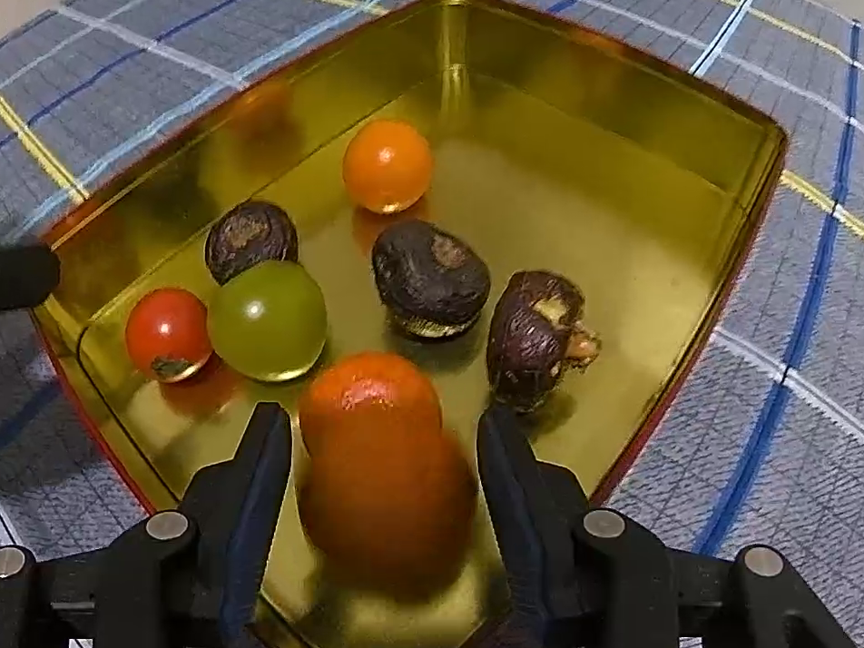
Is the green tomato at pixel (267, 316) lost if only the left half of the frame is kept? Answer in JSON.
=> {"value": "no"}
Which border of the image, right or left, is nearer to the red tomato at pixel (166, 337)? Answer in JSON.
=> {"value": "left"}
